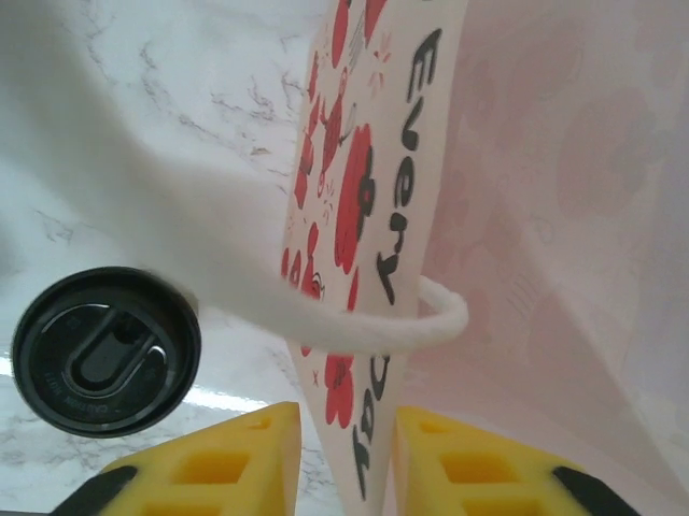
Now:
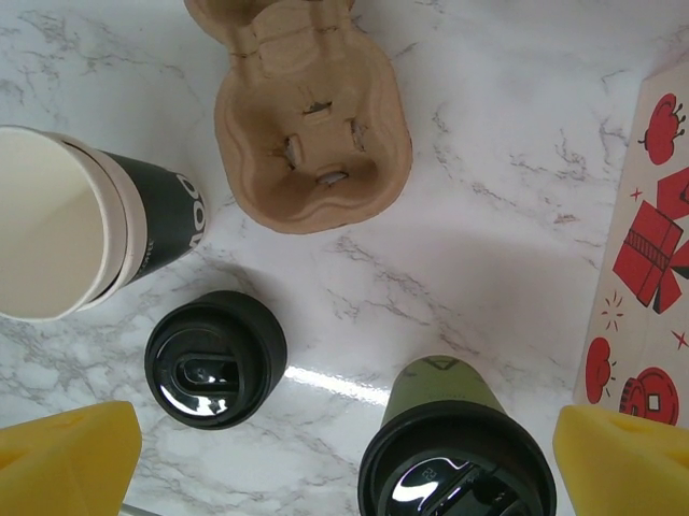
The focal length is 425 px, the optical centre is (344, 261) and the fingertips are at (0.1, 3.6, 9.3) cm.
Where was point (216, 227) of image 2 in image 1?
out of view
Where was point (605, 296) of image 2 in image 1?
[290, 214]
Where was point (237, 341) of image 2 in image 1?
out of view
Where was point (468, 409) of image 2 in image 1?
[121, 269]
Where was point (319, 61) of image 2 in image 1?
out of view
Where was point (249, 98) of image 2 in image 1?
out of view
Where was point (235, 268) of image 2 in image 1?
out of view
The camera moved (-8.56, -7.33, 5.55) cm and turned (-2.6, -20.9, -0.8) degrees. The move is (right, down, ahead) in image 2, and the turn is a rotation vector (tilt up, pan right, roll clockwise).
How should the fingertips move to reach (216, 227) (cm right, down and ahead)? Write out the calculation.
In image 1: out of view, so can't triangulate
Depth ≈ 30.7 cm
Right of the camera = (x − centre x) × depth / focal length = (216 − 344) × 30.7 / 425 = -9.2 cm
Down from the camera = (y − centre y) × depth / focal length = (227 − 261) × 30.7 / 425 = -2.5 cm
Offset = (right, down, depth) − fingertips = (-9.2, -2.5, 30.7) − (0.1, 3.6, 9.3) = (-9.3, -6.1, 21.4) cm
Is that point where the fingertips would close? no
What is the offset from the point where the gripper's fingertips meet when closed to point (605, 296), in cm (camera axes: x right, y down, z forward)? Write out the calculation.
In image 1: (290, 214)
Lens distortion: small
Corrected for the turn = (290, 214) rotated by (2.6, 20.9, 0.8) degrees = (448, 193)
Shift in x = 448 − 605 = -157 px
Pixels from centre = 448 − 344 = 104 px
Depth = (focal length × move right − pixels from centre × move ahead) / shift = (425 × (-8.56) − 104 × 5.55) / (-157) = (-3638 − 577.2) / (-157) = -4215.2 / (-157) = 26.8 cm
Right of the camera ≈ 16.6 cm
Down from the camera ≈ 2.2 cm
Offset = (right, down, depth) − fingertips = (16.6, 2.2, 26.8) − (0.1, 3.6, 9.3) = (16.5, -1.4, 17.5) cm
Is that point where the fingertips would close? no
